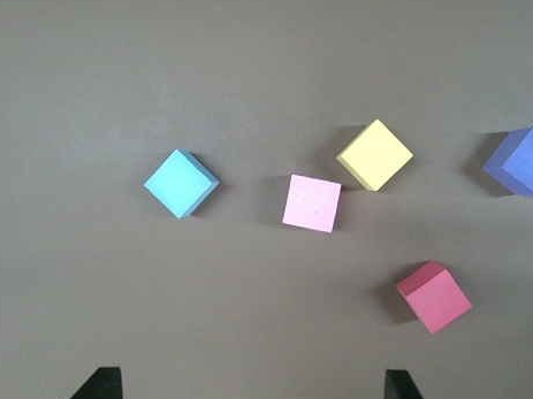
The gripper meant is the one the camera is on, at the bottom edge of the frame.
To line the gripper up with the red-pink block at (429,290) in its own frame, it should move 192 millimetres to the right and 49 millimetres down.
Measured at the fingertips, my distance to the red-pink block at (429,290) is 427 millimetres.
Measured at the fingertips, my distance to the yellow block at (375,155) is 407 millimetres.
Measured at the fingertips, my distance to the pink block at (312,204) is 384 millimetres.
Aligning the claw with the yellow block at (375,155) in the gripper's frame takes 121 millimetres to the right and 114 millimetres up.
